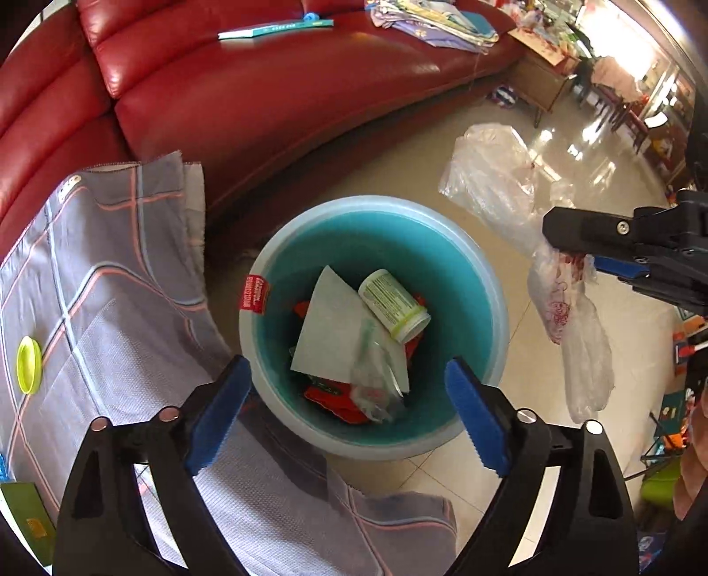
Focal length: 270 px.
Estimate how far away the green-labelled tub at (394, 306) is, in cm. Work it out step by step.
True size ≈ 4.9 cm
Edge pixels: (377, 318), (409, 293)
Apparent size = √((409 - 377)² + (318 - 293)²) = 41 px
Depth = focal length · true size / apparent size = 270 · 4.9 / 41 = 32.3 cm
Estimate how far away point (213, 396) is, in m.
0.078
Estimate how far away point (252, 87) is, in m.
0.359
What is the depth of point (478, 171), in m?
0.103
